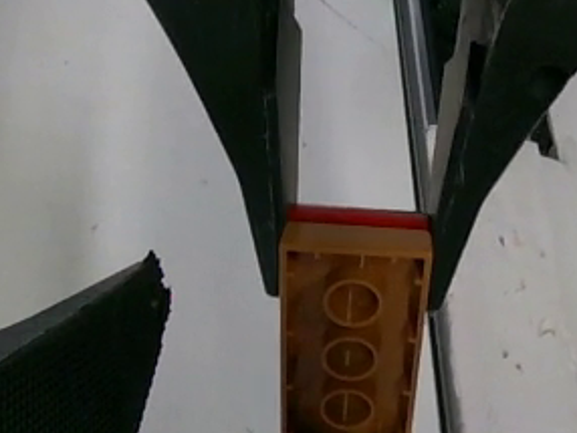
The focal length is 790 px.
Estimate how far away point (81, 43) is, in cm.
47.2
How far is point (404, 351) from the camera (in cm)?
18.3
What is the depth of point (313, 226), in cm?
17.1
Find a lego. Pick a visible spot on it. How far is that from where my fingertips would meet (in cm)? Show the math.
Where the fingertips would meet: pixel (377, 280), depth: about 14.9 cm
Lego: pixel (356, 280), depth: about 16.8 cm
Forward = object depth - fingertip depth = 16.8 - 14.9 = 1.9 cm
Right of the fingertips: about -0.5 cm
Down from the fingertips: about 0.2 cm
Straight-line distance = sqrt(forward^2 + right^2 + down^2) = sqrt(1.9^2 + (-0.5)^2 + 0.2^2) = 2.0 cm
